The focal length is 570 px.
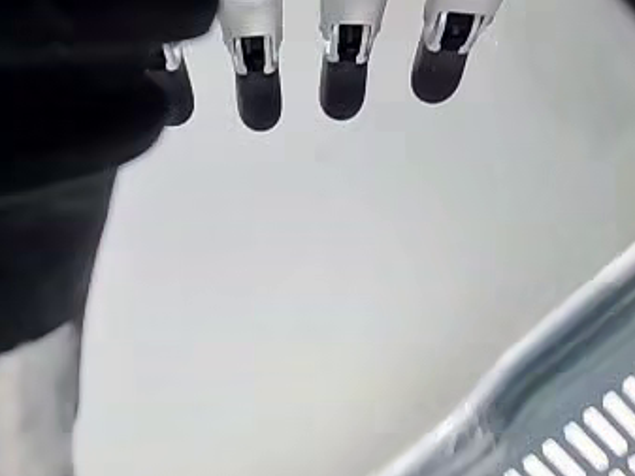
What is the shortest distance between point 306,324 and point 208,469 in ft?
0.682

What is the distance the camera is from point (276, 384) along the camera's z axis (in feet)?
2.098

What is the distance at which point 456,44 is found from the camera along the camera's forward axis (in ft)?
0.541

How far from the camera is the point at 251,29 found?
15.4cm

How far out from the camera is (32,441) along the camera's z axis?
0.074 metres

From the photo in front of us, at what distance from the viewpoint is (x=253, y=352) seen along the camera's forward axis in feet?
2.078

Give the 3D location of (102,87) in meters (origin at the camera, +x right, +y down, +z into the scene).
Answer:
(-0.023, -0.016, 0.057)

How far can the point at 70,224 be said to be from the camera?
60 millimetres

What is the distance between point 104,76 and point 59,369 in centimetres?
4.0

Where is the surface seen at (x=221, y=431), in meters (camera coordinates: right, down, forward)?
(-0.111, 0.220, 0.648)

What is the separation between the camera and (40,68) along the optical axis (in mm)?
51

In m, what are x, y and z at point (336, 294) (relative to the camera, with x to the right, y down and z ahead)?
(0.017, 0.060, 0.622)

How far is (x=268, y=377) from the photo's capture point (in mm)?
638

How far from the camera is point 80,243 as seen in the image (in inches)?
2.55
